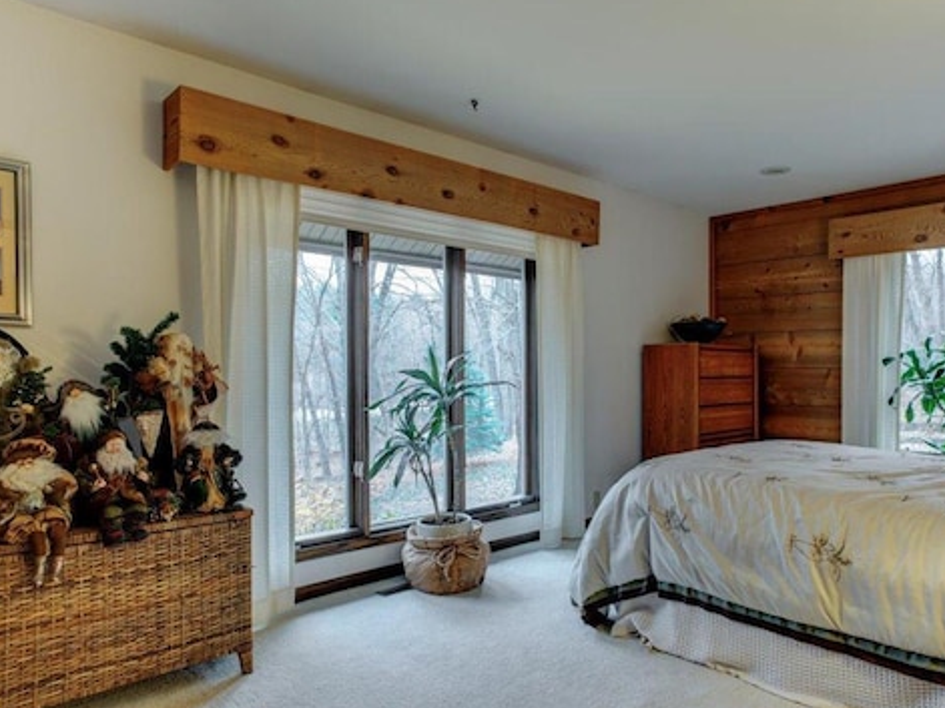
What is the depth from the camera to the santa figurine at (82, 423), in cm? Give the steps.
Edges: (73, 379), (71, 468)
Actual size across the view: about 28.1 cm
Apparent size = sqrt((73 - 71)^2 + (468 - 379)^2) = 89 px
Focal length: about 640 px
Depth = focal length * actual size / apparent size = 640 * 28.1 / 89 = 202.1 cm
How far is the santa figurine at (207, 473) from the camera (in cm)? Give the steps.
Edges: (209, 420), (209, 513)
Actual size across the view: about 32.5 cm
Apparent size = 513 - 420 = 93 px
Depth = focal length * actual size / apparent size = 640 * 32.5 / 93 = 223.7 cm
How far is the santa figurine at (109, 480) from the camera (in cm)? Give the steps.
Edges: (109, 429), (116, 544)
Actual size across the view: about 35.8 cm
Apparent size = sqrt((116 - 109)^2 + (544 - 429)^2) = 115 px
Depth = focal length * actual size / apparent size = 640 * 35.8 / 115 = 199.2 cm
